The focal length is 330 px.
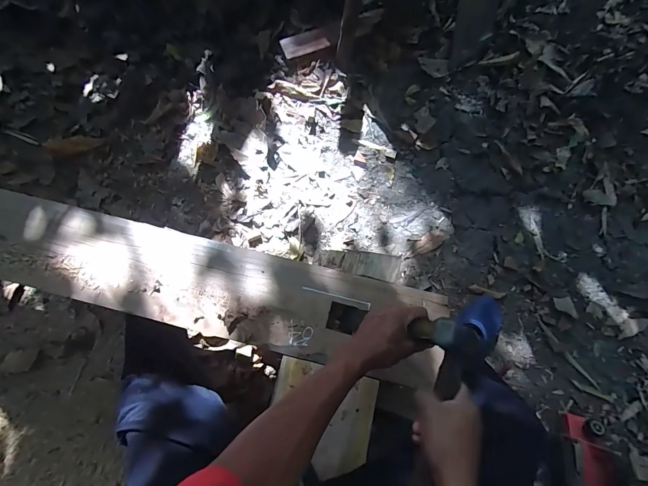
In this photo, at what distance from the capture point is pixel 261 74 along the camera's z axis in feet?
4.096

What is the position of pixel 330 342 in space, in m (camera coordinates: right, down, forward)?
(0.012, 0.176, 0.588)

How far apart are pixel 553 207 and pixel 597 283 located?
0.274 meters

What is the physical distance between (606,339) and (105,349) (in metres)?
1.455

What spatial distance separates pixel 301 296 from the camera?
2.026 ft

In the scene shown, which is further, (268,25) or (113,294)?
(268,25)

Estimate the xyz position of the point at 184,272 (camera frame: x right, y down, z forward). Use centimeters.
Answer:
(-26.2, 5.6, 62.7)

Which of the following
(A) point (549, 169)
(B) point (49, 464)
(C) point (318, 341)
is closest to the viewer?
(C) point (318, 341)

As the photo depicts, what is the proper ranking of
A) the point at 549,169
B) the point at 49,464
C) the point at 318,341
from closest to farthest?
the point at 318,341, the point at 49,464, the point at 549,169

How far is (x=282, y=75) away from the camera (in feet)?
4.131

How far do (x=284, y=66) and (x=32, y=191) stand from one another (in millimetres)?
966

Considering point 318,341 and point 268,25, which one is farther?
point 268,25

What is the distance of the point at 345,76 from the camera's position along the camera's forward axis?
1.258m

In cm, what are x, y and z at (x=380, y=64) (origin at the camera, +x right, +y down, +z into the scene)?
(21.8, -68.7, 127.9)

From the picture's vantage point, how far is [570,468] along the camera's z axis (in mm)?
796

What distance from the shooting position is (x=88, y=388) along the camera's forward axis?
2.990ft

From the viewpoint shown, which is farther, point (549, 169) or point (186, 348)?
point (549, 169)

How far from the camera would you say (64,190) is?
109.0 cm

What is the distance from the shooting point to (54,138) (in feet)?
3.672

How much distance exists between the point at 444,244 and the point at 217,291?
75.6 centimetres

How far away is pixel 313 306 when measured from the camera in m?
0.612

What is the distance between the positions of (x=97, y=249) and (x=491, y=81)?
54.98 inches

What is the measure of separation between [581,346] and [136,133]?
62.73 inches
